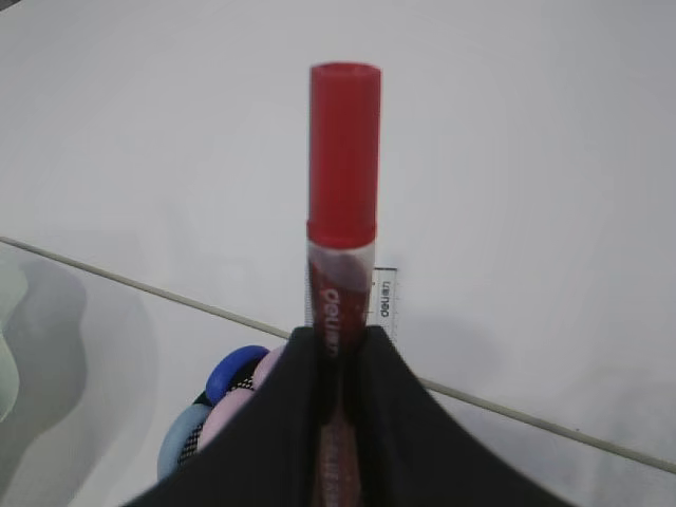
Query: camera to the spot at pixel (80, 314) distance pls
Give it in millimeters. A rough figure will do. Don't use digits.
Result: three hundred thirty-three millimetres
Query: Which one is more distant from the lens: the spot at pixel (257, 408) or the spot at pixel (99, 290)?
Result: the spot at pixel (99, 290)
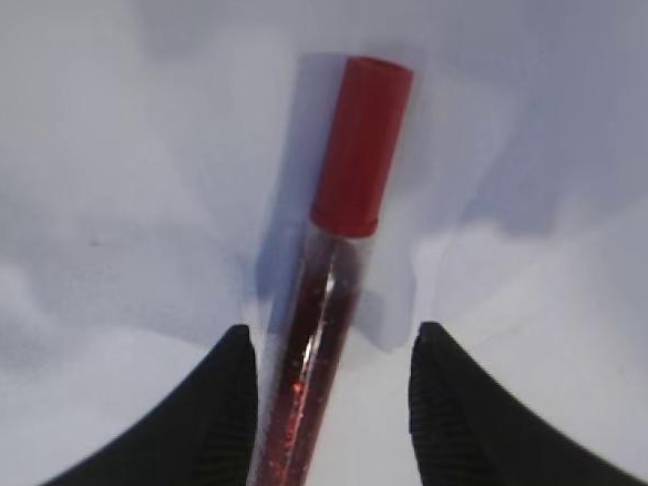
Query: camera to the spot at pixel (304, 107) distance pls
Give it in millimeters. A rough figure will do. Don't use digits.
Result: one hundred six millimetres
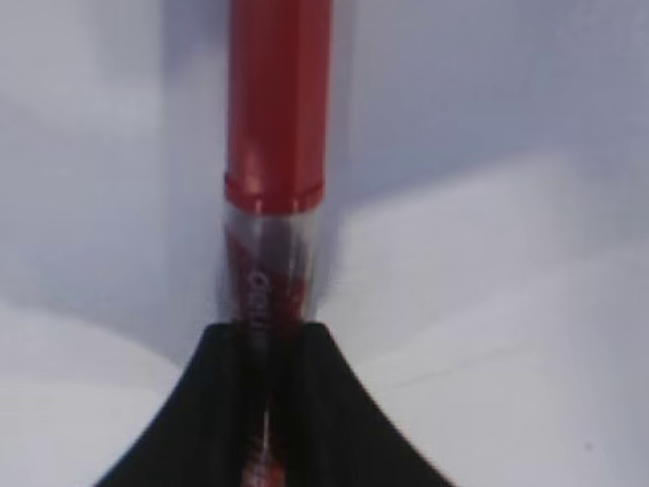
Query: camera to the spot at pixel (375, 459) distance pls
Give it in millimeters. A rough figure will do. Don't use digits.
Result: eighty-two millimetres
